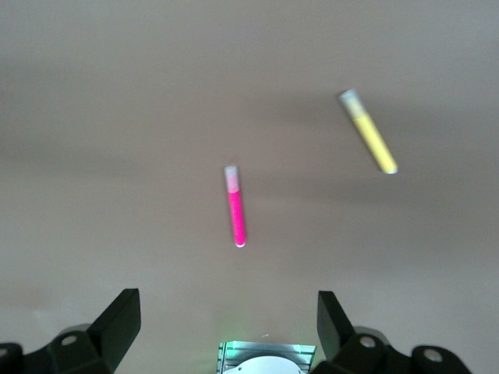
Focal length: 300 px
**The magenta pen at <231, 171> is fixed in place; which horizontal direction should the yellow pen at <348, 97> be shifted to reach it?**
left

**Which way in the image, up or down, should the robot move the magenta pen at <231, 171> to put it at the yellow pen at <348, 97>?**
up

